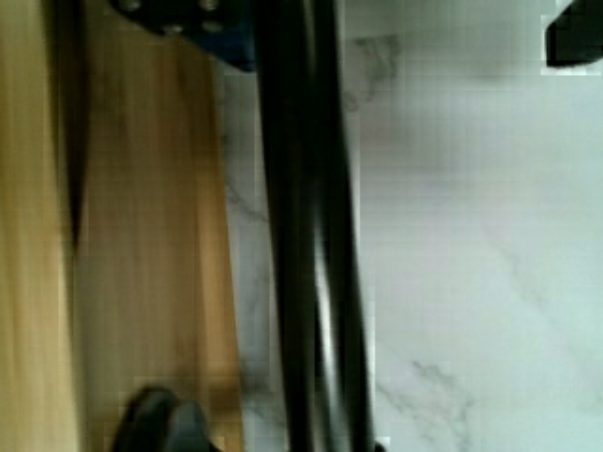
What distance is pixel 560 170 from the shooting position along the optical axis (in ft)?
0.70

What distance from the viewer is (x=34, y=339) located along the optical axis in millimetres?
100

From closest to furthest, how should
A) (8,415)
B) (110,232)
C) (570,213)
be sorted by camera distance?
(8,415), (110,232), (570,213)

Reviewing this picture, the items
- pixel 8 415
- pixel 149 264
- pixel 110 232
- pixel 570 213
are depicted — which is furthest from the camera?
pixel 570 213

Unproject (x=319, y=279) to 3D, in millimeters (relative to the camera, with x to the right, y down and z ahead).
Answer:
(4, 12, 135)

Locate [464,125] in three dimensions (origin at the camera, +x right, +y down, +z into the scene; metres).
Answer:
(0.061, -0.038, 0.220)

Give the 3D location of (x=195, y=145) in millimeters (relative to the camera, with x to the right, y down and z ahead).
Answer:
(-38, -28, 204)

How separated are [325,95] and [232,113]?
0.10 meters

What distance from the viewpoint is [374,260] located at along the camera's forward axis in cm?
22.3

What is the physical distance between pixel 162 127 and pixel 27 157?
77 millimetres

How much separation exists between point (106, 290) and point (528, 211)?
0.509 ft

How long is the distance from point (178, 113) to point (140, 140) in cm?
3.5

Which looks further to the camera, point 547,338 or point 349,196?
point 547,338

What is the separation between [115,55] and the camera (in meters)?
0.14

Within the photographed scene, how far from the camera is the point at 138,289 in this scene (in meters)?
0.15

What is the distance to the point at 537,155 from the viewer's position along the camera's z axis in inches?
8.51

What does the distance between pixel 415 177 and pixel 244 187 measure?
0.07 m

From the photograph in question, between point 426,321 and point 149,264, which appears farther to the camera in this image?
point 426,321

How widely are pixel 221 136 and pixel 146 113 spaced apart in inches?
2.74

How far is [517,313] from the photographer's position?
0.22m

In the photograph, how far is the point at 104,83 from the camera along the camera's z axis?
0.14 m

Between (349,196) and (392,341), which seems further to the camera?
(392,341)

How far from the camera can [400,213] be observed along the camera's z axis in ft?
0.73
